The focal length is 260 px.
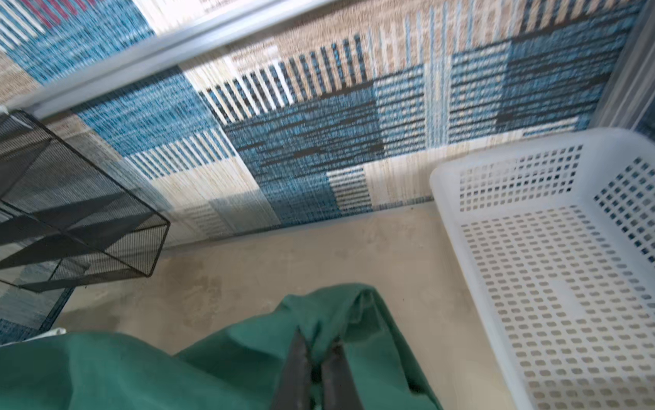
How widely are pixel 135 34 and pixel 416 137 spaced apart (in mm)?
424

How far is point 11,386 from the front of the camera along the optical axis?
12.7cm

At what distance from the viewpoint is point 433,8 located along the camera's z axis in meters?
0.30

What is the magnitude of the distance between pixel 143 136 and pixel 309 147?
29.1 cm

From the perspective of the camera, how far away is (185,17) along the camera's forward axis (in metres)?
0.30

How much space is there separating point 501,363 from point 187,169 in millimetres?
536

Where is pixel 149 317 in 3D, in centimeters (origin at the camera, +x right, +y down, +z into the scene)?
(-38.2, 22.4, 54.6)

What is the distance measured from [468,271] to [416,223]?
7.21 inches

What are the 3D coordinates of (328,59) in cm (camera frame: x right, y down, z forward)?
(0.1, -18.3, 34.3)

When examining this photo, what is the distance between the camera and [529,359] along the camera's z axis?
341 mm

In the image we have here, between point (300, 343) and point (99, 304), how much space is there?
0.78m

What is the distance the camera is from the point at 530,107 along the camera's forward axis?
398 mm

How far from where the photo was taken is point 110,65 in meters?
0.30

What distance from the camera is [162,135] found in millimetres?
433

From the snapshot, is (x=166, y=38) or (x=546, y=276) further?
(x=546, y=276)

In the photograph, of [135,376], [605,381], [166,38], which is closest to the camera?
[135,376]

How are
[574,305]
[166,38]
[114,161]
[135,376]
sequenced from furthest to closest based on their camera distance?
[114,161] → [574,305] → [166,38] → [135,376]

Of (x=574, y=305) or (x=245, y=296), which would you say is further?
(x=245, y=296)

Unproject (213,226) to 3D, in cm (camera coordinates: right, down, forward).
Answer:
(-27.6, 4.7, 61.5)

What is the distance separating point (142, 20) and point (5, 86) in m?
0.27

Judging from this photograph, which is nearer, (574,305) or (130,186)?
(574,305)

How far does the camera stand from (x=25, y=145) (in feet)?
1.28

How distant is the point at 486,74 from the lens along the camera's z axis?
36.0 centimetres
